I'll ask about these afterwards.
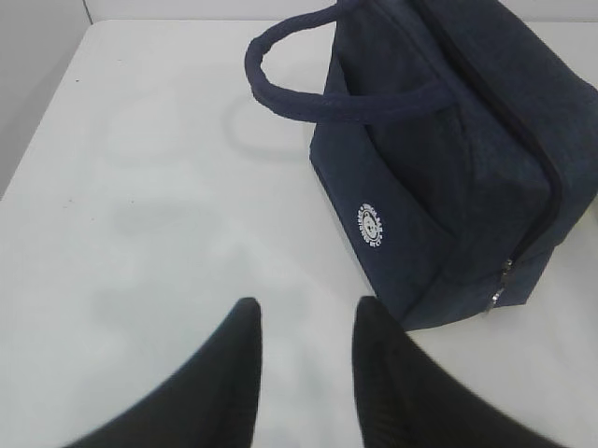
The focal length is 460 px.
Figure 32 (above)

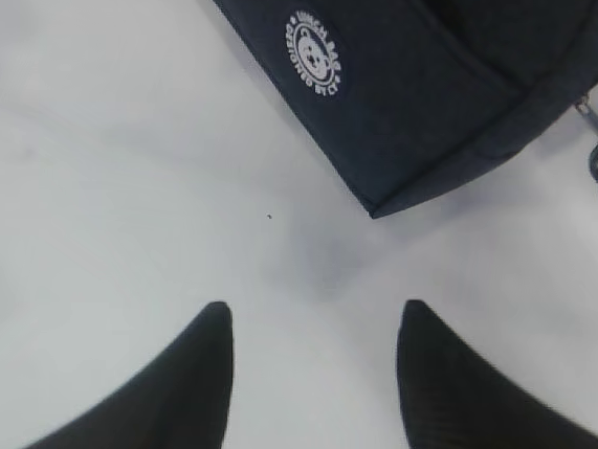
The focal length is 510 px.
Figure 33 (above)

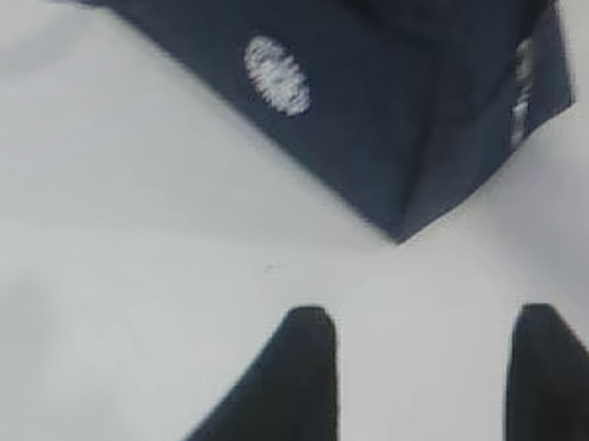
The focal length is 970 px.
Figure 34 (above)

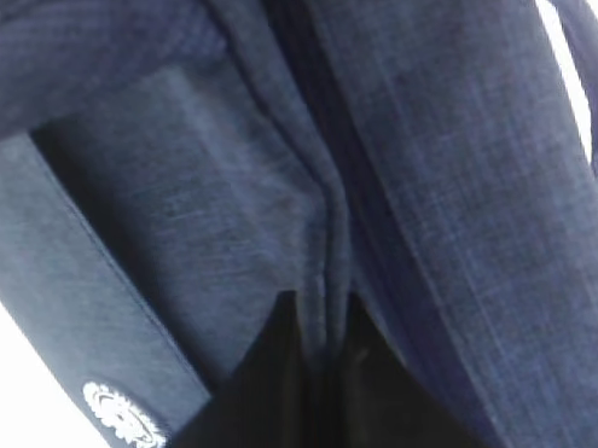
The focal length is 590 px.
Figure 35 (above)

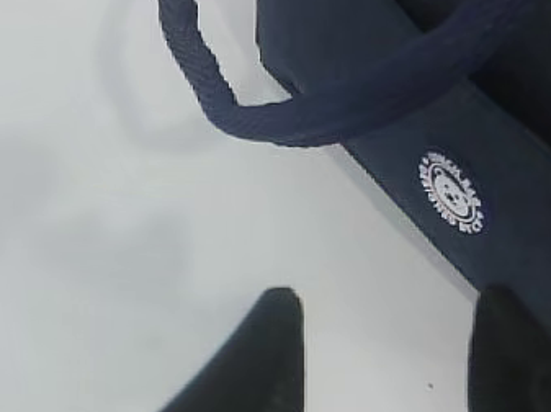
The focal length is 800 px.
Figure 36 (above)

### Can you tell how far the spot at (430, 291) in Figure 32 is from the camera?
The depth of the spot at (430, 291) in Figure 32 is 31.7 centimeters.

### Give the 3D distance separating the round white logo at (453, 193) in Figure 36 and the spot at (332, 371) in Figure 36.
The vector from the round white logo at (453, 193) in Figure 36 to the spot at (332, 371) in Figure 36 has a length of 9.2 centimeters.

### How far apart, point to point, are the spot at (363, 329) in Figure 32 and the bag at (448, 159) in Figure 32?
The spot at (363, 329) in Figure 32 and the bag at (448, 159) in Figure 32 sit about 18.8 centimeters from each other.

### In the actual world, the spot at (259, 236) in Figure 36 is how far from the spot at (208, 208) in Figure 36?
Taking depth into account, the spot at (259, 236) in Figure 36 and the spot at (208, 208) in Figure 36 are 2.8 centimeters apart.

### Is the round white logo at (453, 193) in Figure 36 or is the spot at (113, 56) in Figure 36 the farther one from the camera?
Of the round white logo at (453, 193) in Figure 36 and the spot at (113, 56) in Figure 36, the one with the larger depth is the spot at (113, 56) in Figure 36.

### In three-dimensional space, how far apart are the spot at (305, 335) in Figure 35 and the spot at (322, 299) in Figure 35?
The distance from the spot at (305, 335) in Figure 35 to the spot at (322, 299) in Figure 35 is 0.6 centimeters.

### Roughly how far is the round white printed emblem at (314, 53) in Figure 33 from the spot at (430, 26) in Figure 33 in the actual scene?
Straight-line distance, the round white printed emblem at (314, 53) in Figure 33 to the spot at (430, 26) in Figure 33: 6.0 centimeters.

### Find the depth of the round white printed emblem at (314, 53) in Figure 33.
Measured from the camera, the round white printed emblem at (314, 53) in Figure 33 is 19.0 centimeters away.

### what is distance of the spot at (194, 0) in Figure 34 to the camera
The z-distance from the camera to the spot at (194, 0) in Figure 34 is 37.4 centimeters.

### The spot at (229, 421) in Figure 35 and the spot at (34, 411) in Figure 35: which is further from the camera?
Measured from the camera, the farther of the spot at (229, 421) in Figure 35 and the spot at (34, 411) in Figure 35 is the spot at (34, 411) in Figure 35.

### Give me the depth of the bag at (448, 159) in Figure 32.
In camera coordinates, the bag at (448, 159) in Figure 32 has a depth of 26.6 centimeters.

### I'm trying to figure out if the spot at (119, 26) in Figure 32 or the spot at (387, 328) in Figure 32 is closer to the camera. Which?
Weighing the spot at (119, 26) in Figure 32 against the spot at (387, 328) in Figure 32 for camera distance, the nearer is the spot at (387, 328) in Figure 32.

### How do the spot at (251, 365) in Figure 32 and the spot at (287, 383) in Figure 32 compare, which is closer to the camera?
From the camera's viewpoint, the closer of the spot at (251, 365) in Figure 32 and the spot at (287, 383) in Figure 32 is the spot at (251, 365) in Figure 32.

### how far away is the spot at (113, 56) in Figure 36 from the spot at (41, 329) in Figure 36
The distance from the spot at (41, 329) in Figure 36 to the spot at (113, 56) in Figure 36 is 14.5 centimeters.

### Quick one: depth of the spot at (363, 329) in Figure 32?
The spot at (363, 329) in Figure 32 has a depth from the camera of 10.2 centimeters.

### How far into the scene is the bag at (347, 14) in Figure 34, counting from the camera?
Looking through the camera, the bag at (347, 14) in Figure 34 is about 30.3 centimeters away.

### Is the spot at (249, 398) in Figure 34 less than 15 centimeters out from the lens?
Yes

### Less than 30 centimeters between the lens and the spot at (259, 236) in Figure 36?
No

